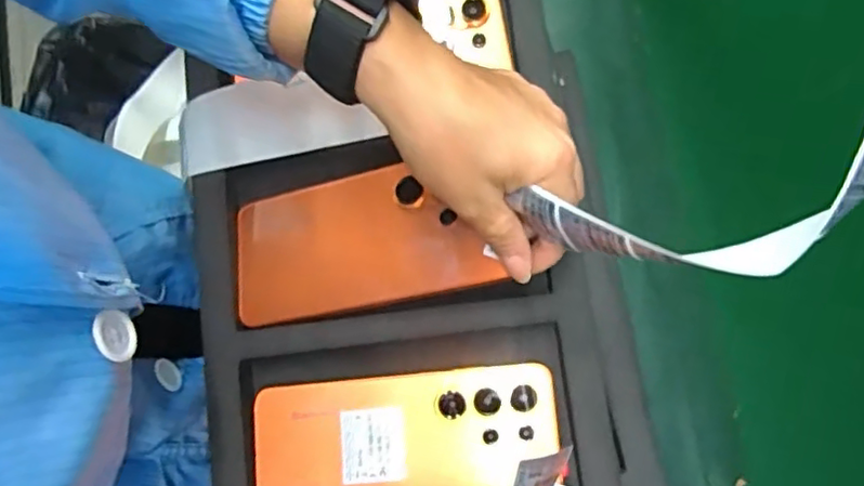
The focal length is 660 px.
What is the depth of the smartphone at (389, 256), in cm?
37.1
